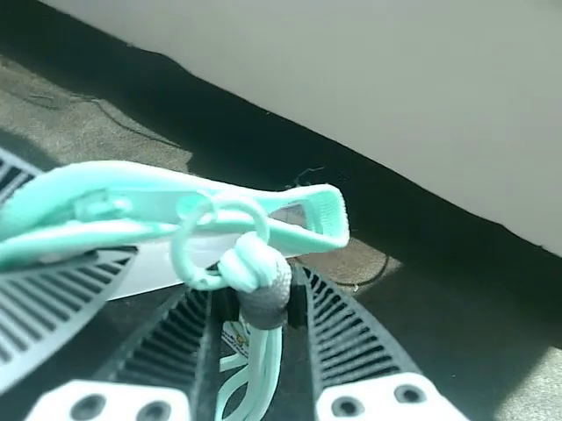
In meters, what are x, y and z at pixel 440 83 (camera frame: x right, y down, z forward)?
(0.142, -0.105, 0.348)

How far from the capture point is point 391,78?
361 mm

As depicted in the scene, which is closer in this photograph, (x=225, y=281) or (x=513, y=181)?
(x=225, y=281)

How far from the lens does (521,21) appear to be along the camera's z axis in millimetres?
291

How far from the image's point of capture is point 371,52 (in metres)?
0.353

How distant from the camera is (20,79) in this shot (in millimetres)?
426

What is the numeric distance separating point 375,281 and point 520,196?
165 millimetres

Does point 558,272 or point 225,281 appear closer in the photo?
point 225,281

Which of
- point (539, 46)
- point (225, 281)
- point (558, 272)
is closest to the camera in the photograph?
point (225, 281)

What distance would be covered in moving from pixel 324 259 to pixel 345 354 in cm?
27.3

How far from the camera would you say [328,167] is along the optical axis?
0.450 meters

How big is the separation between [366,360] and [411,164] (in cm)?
35.1

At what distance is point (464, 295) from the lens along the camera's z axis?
0.372 meters

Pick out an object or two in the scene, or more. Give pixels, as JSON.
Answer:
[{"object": "pull cord", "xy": [262, 285]}, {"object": "mint ring", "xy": [180, 250]}]

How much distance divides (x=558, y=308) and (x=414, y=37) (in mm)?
292

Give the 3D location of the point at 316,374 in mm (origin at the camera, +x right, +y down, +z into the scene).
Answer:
(9, 36, 85)

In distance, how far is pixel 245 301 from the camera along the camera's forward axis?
11.5cm

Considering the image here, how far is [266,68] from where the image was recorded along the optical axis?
40.9 centimetres
